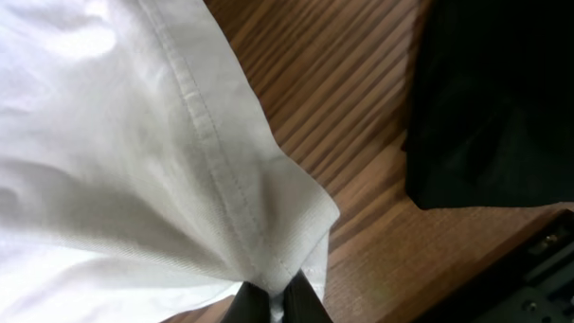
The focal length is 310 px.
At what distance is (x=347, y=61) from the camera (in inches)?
6.57

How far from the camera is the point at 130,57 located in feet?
0.540

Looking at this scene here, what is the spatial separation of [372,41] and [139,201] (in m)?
0.172

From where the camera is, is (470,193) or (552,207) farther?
(552,207)

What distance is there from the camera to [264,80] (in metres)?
0.170

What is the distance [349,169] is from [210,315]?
0.154 meters

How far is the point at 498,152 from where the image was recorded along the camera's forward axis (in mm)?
159

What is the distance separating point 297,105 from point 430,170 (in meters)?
0.081

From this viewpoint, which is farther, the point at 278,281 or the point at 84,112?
the point at 84,112

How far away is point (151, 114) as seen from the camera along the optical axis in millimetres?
178

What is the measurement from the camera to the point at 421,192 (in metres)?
0.179

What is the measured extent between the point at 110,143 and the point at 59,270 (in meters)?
0.106

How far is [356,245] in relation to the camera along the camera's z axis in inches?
8.25

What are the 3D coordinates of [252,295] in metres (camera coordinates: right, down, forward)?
(-0.008, 0.030, 0.069)

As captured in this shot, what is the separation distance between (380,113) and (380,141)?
1.7 cm

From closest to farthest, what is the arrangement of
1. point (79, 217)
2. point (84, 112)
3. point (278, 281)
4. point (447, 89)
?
1. point (278, 281)
2. point (447, 89)
3. point (84, 112)
4. point (79, 217)

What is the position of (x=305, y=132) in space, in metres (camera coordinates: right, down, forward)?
(0.011, -0.017, 0.180)

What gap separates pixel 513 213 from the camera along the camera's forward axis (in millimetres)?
203

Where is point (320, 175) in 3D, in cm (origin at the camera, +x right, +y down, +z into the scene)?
(2.1, 0.9, 19.0)

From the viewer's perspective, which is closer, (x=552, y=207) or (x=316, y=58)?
(x=316, y=58)

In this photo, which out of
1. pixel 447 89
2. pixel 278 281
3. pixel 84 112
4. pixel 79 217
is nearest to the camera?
pixel 278 281

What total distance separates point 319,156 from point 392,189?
0.171ft

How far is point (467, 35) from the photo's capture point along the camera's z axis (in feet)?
0.511
